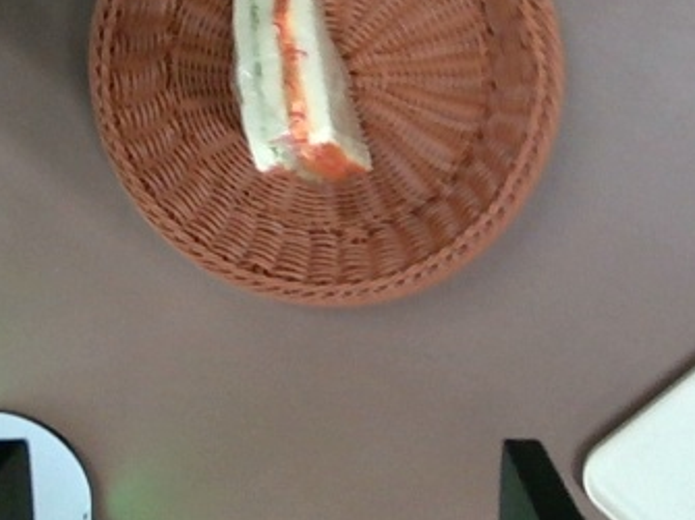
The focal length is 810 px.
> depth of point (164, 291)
61.3 centimetres
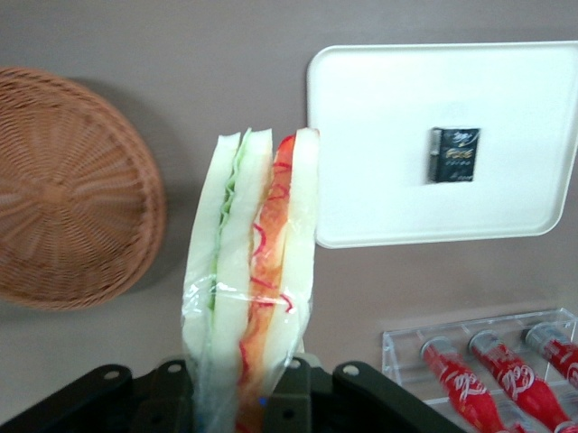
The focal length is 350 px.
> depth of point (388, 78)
44.7 centimetres
